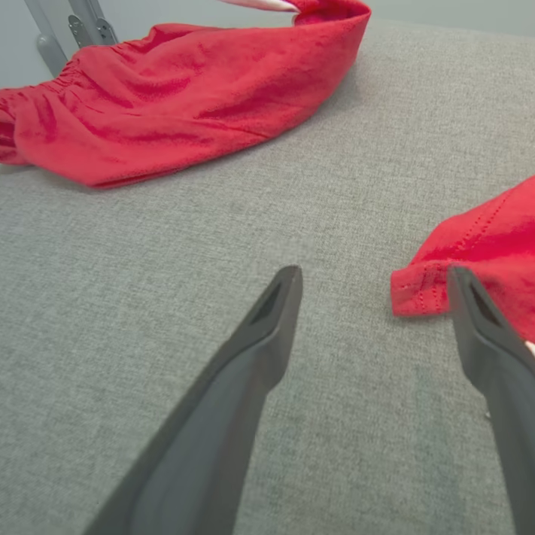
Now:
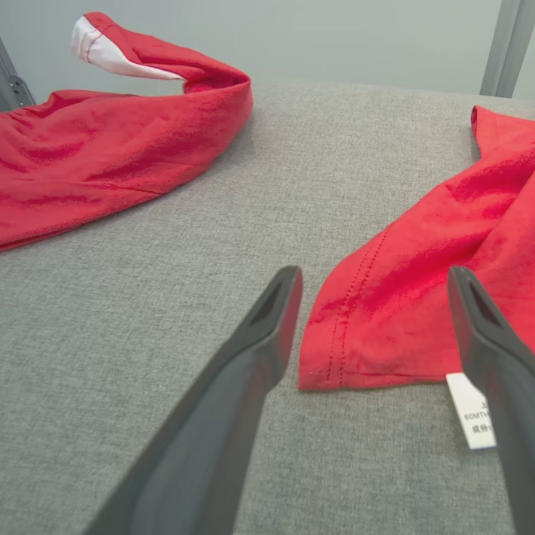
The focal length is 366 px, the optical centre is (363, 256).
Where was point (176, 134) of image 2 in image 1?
[290, 71]
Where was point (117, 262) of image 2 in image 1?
[228, 207]
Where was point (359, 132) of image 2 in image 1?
[474, 80]
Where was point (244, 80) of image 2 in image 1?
[364, 11]
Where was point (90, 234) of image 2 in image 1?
[199, 176]
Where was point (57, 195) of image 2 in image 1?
[167, 132]
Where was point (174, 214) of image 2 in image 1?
[283, 161]
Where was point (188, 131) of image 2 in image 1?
[302, 68]
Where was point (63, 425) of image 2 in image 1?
[184, 375]
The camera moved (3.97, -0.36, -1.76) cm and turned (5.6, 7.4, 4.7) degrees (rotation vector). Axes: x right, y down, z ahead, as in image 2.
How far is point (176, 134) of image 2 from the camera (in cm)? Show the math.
In image 1: (290, 71)
Lens distortion: small
Without the rotation = (290, 71) rotated by (-5.6, -7.4, -4.7) degrees = (230, 116)
Disparity in x = 230 - 176 = 54 px
Pixels from centre = 230 - 363 = -133 px
Depth = (focal length * move right - pixels from centre * move ahead) / disparity = (366 * 3.97 - (-133) * (-1.76)) / 54 = (1453.02 - 234.08) / 54 = 1218.94 / 54 = 22.6 cm
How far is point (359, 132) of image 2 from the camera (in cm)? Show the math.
In image 1: (474, 80)
Lens distortion: small
Without the rotation = (474, 80) rotated by (-5.6, -7.4, -4.7) degrees = (408, 120)
Disparity in x = 408 - 359 = 49 px
Pixels from centre = 408 - 363 = 45 px
Depth = (focal length * move right - pixels from centre * move ahead) / disparity = (366 * 3.97 - 45 * (-1.76)) / 49 = (1453.02 - (-79.2)) / 49 = 1532.22 / 49 = 31.3 cm
